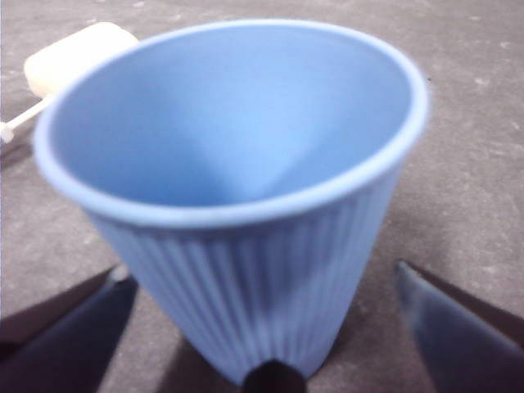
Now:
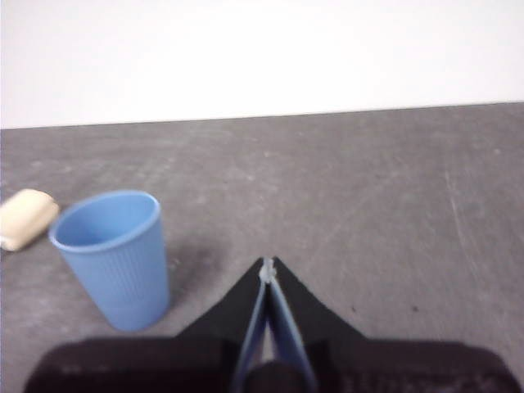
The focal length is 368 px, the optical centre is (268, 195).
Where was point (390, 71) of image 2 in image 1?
out of view
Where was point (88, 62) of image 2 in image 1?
out of view
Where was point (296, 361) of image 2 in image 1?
on the gripper
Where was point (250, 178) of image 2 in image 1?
[483, 89]
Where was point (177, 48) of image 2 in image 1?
out of view
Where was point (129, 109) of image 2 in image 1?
out of view
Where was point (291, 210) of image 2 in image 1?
out of view
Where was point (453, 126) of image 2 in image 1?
out of view
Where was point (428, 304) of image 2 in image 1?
out of view
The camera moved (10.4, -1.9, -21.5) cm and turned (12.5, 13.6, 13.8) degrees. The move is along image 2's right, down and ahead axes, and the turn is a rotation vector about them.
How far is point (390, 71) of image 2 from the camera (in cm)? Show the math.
Same point in image 1: out of view, so can't triangulate
Depth: about 69.4 cm
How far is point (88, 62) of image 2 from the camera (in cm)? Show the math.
Same point in image 1: out of view, so can't triangulate
Depth: about 73.2 cm
